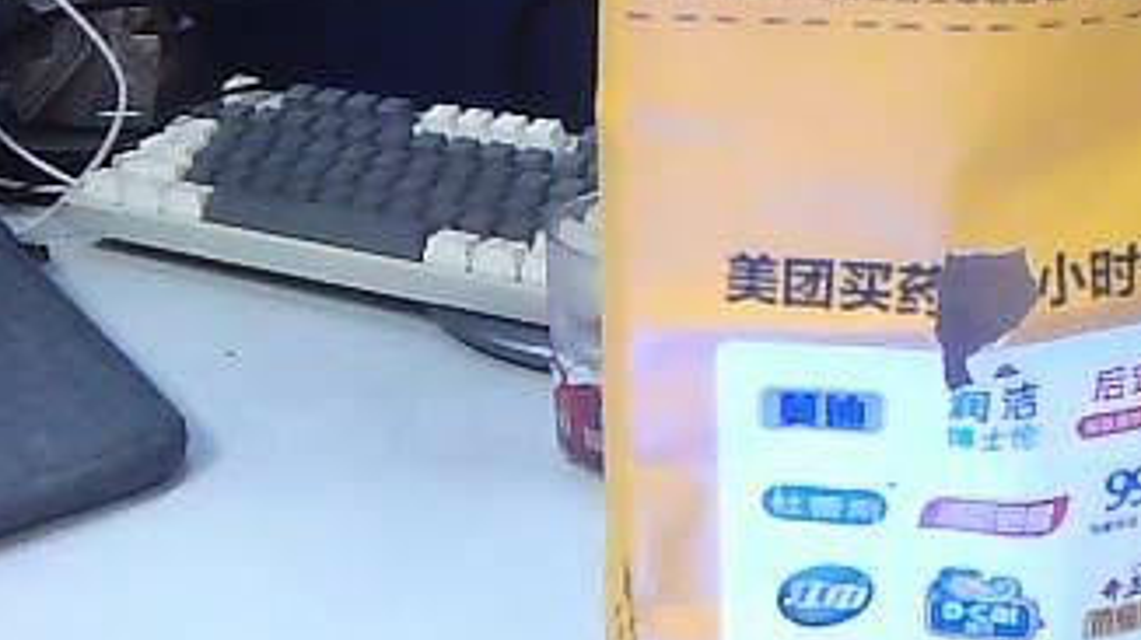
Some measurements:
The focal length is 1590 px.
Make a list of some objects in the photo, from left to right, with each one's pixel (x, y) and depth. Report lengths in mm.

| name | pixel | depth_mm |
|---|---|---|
| computer keyboard | [449, 208] | 716 |
| clear glass cup | [572, 232] | 588 |

